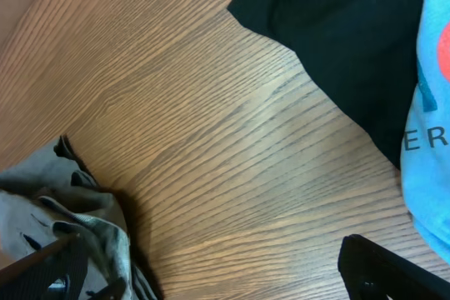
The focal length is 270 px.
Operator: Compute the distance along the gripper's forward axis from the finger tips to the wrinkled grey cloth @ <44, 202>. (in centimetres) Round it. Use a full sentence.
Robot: Looking down the gripper's axis, the fingertips are behind the wrinkled grey cloth @ <44, 202> by 23 cm.
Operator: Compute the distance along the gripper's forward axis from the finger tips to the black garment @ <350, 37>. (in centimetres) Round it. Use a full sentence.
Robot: Looking down the gripper's axis, the fingertips are behind the black garment @ <350, 37> by 15 cm.
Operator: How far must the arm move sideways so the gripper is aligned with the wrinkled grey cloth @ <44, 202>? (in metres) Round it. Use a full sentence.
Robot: The lateral shift required before the jaws line up with the wrinkled grey cloth @ <44, 202> is 0.24 m left.
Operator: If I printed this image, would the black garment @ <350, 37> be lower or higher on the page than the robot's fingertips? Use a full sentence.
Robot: The black garment @ <350, 37> is higher in the image.
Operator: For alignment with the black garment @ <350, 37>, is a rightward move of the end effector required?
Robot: Yes.
